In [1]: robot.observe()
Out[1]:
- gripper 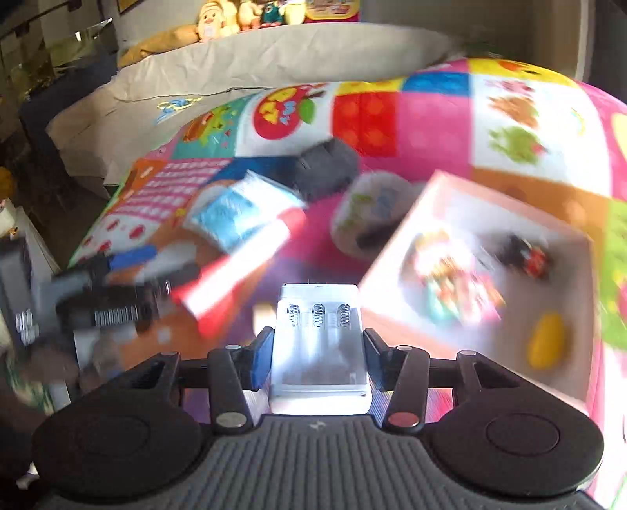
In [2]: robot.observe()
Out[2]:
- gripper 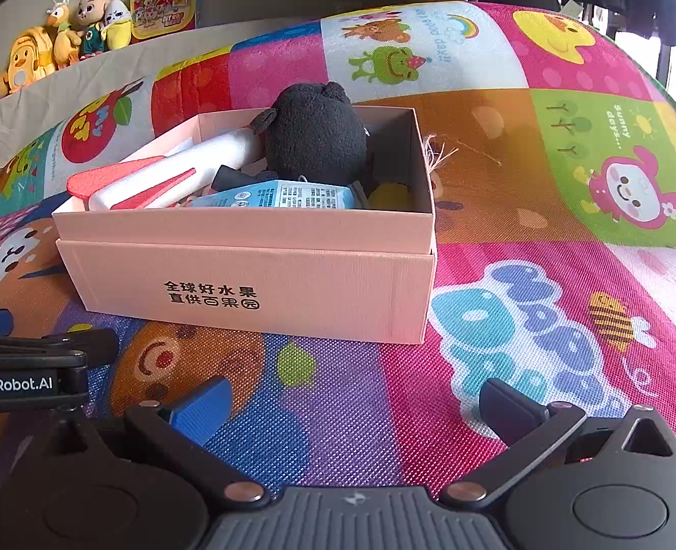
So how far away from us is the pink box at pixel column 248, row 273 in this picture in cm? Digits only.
16.1
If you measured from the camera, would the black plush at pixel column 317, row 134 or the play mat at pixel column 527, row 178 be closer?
black plush
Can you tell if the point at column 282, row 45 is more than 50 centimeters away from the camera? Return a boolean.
false
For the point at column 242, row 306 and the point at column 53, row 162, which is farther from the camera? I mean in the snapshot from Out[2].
point at column 53, row 162
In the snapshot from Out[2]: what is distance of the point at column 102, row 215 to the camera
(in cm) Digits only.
15.5
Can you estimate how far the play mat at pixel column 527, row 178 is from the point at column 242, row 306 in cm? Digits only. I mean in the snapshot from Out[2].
28.2
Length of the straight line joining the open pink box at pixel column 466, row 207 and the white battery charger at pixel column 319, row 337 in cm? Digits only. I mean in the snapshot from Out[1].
25.6
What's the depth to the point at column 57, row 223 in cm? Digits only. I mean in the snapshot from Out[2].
16.2
